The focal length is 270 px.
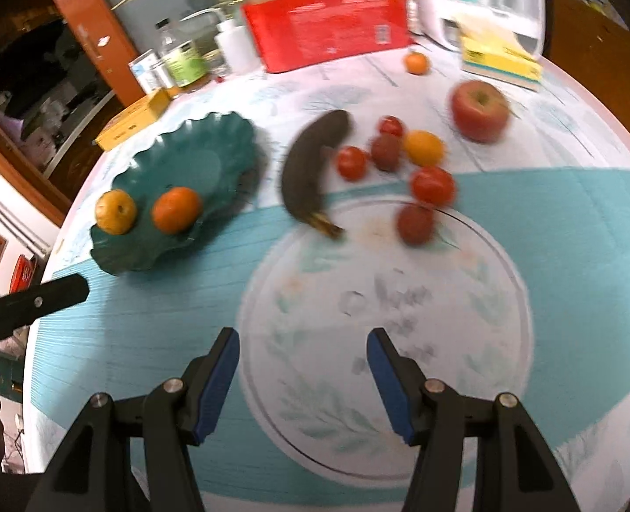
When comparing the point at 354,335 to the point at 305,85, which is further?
the point at 305,85

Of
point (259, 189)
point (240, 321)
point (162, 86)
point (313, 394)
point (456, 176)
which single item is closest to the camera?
point (313, 394)

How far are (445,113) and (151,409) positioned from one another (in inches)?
13.67

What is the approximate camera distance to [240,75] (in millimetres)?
446

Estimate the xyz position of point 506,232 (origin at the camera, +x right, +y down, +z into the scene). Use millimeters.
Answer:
(149, -19, 169)

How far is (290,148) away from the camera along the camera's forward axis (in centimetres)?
22.0

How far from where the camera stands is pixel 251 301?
18.8 centimetres

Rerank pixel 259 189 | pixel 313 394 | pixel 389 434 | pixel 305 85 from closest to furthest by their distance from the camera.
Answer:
pixel 389 434 < pixel 313 394 < pixel 259 189 < pixel 305 85

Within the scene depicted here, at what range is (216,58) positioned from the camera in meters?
0.429

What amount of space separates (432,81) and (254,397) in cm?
42.0

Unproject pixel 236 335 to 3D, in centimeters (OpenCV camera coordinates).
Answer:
(-3.4, 3.5, 11.0)

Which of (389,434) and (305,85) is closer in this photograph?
(389,434)

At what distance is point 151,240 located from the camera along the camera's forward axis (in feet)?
0.786

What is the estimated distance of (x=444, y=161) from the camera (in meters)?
0.216

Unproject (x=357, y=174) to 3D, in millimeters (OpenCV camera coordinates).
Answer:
(35, -67, 212)

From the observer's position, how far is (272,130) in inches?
11.60

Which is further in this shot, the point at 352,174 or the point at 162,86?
the point at 162,86

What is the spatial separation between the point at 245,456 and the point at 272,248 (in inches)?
6.05

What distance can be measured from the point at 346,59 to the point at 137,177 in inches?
15.48

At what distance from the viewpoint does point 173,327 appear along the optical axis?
19.1 cm

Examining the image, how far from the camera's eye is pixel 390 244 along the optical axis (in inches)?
7.36

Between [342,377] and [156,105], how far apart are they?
607 mm

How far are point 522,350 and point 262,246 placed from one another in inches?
8.14
